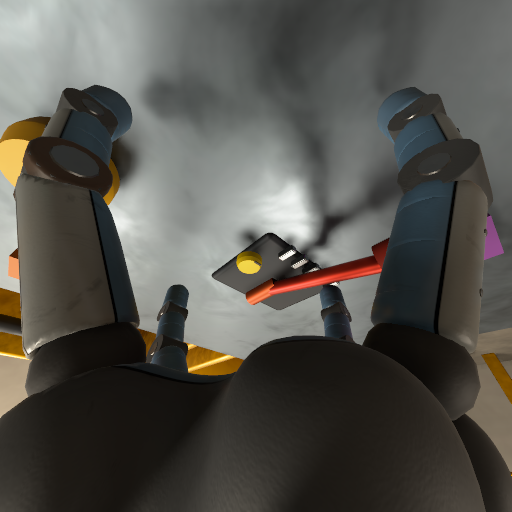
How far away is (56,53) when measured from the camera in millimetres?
119

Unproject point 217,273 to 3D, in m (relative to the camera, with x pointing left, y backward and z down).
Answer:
(0.047, -0.263, 0.021)

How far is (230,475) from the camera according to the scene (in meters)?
0.026

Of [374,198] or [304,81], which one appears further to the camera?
[374,198]

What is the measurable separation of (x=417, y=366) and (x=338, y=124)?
145 millimetres

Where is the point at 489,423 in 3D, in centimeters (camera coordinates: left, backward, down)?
(-325.0, -298.9, 233.1)

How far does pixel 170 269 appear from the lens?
0.266m

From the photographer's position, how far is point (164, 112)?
138mm

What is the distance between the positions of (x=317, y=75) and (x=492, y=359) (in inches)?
173.75

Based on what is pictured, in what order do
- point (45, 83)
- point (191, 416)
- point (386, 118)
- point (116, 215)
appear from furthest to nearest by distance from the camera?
point (116, 215) → point (45, 83) → point (386, 118) → point (191, 416)

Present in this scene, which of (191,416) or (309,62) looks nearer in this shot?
(191,416)

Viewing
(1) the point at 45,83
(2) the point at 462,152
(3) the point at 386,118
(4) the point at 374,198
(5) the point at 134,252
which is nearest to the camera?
(2) the point at 462,152

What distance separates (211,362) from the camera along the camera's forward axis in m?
1.225

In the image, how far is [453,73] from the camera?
119 mm

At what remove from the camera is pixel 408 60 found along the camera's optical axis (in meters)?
0.115

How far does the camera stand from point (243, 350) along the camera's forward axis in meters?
0.491

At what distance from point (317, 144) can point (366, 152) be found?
0.118ft

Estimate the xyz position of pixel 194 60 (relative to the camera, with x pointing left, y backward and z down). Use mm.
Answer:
(34, -119, -108)

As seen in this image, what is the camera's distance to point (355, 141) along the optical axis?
0.147m

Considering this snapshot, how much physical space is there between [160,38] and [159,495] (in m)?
0.174

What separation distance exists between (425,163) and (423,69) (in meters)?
0.092

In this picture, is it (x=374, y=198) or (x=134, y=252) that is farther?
(x=134, y=252)

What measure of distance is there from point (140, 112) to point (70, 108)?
6.5cm
